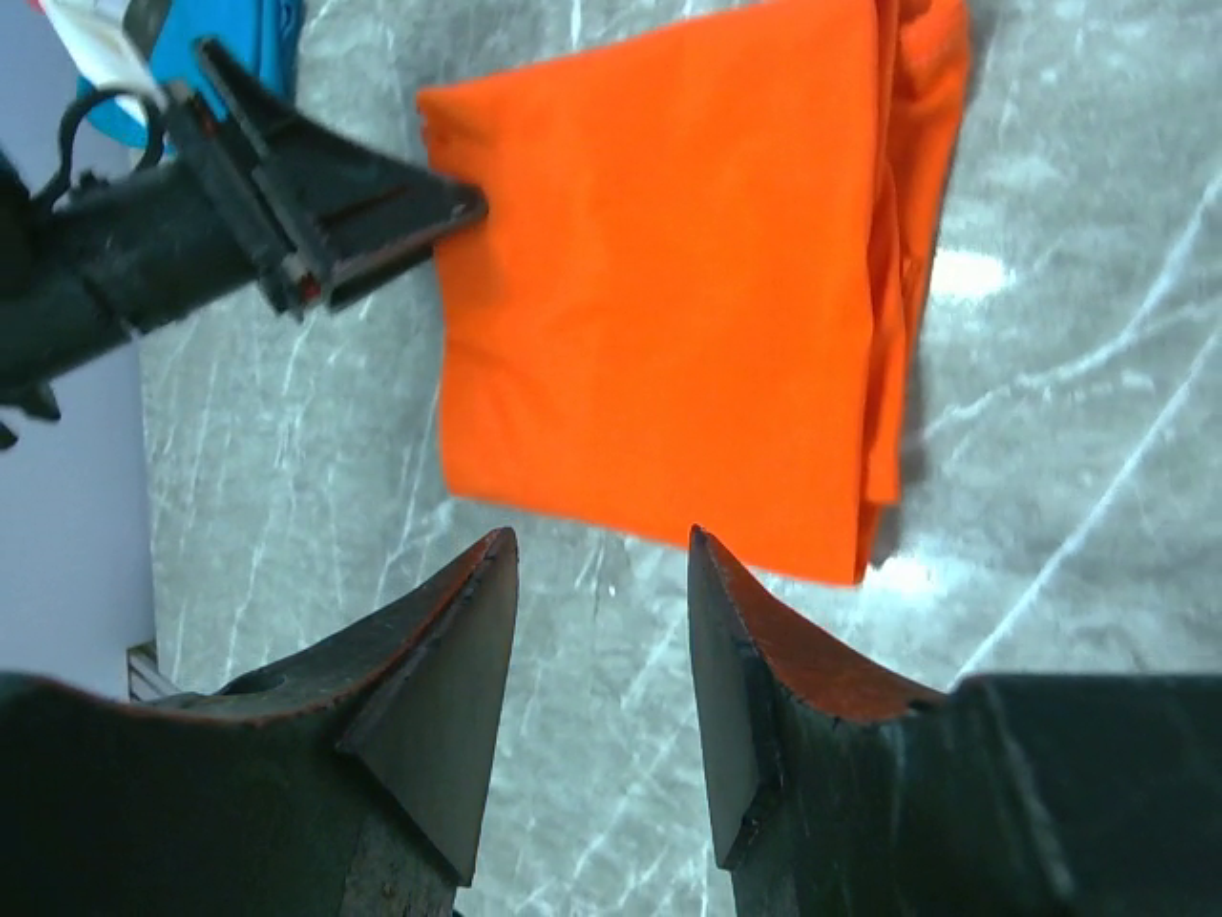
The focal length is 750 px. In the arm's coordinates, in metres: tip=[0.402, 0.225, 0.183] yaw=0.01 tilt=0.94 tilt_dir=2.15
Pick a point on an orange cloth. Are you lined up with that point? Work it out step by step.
Orange cloth: at (684, 295)
Where the gripper would land if it went straight down: (860, 465)
Gap right in the picture ≈ -0.072 m
Gap up in the picture ≈ 0.062 m
Picture right, in the arm's axes = (cos(yaw), sin(yaw)) = (cos(0.01), sin(0.01)) = (1.000, 0.010)
Picture up, in the arm's axes = (-sin(yaw), cos(yaw)) = (-0.010, 1.000)
Move = gap right * picture right + gap up * picture up = -0.072 * (1.000, 0.010) + 0.062 * (-0.010, 1.000) = (-0.073, 0.061) m
Goal = tip + move = (0.402, 0.225) + (-0.073, 0.061) = (0.329, 0.286) m
Distance to move = sqrt((-0.073)^2 + 0.061^2) = 0.095 m
Lined up (within 0.02 m)? 0.095 >= 0.02, so no
